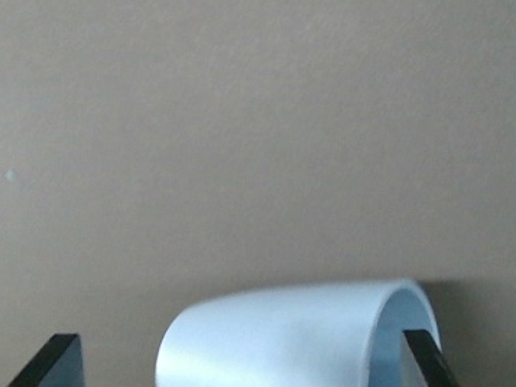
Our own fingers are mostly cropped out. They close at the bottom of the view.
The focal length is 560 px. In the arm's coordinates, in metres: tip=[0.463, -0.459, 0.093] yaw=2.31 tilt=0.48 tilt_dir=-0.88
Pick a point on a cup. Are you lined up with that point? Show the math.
Cup: at (275, 383)
Where the gripper would land: (303, 324)
Error right in the picture: about -0.006 m
Error up in the picture: about -0.018 m
Picture right, in the arm's axes = (cos(yaw), sin(yaw)) = (cos(2.31), sin(2.31)) = (-0.674, 0.739)
Picture up, in the arm's axes = (-sin(yaw), cos(yaw)) = (-0.739, -0.674)
Move = error right * picture right + error up * picture up = -0.006 * (-0.674, 0.739) + (-0.018) * (-0.739, -0.674) = (0.017, 0.008) m
New position = tip + move = (0.463, -0.459) + (0.017, 0.008) = (0.480, -0.451) m
Distance to move = sqrt(0.017^2 + 0.008^2) = 0.019 m
Lined up (within 0.02 m)? 0.019 < 0.02, so yes
